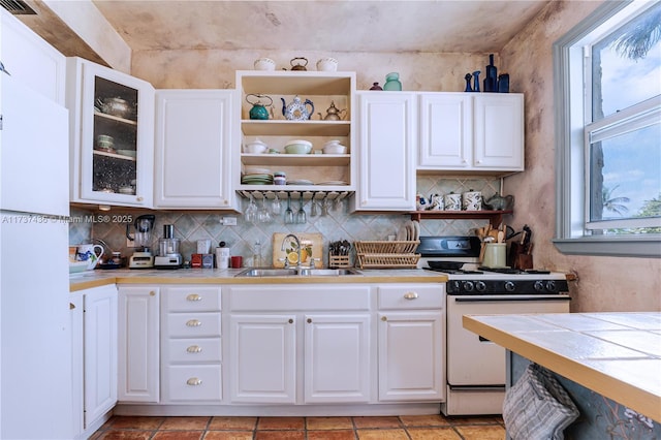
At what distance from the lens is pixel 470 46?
2658mm

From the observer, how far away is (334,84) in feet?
8.09

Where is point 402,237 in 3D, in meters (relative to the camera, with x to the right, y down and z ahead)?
(0.56, 0.13, 2.58)

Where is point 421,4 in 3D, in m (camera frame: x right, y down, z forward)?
(0.60, -1.41, 2.16)

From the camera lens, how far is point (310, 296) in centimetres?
196

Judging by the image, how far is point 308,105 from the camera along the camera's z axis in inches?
98.3

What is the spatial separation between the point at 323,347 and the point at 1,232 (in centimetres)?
153

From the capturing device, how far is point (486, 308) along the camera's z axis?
199cm

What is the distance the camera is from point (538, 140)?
230 cm

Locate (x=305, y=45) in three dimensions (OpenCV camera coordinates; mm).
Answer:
(-201, -1380, 2615)

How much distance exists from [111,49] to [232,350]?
2.27 m

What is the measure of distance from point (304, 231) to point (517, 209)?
1.65m

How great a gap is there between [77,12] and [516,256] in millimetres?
3276

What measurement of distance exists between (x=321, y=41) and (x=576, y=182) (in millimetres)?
2026

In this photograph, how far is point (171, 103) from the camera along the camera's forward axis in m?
2.31

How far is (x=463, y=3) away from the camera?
7.07 ft

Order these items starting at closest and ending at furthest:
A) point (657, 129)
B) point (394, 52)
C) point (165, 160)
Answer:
1. point (657, 129)
2. point (165, 160)
3. point (394, 52)

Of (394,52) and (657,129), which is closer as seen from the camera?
(657,129)

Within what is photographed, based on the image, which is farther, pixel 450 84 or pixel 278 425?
pixel 450 84

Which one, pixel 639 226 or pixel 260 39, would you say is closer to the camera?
pixel 639 226

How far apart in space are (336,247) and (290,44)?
1.63 meters

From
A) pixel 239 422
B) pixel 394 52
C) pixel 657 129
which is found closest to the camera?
pixel 657 129

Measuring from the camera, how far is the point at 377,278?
1.99 m
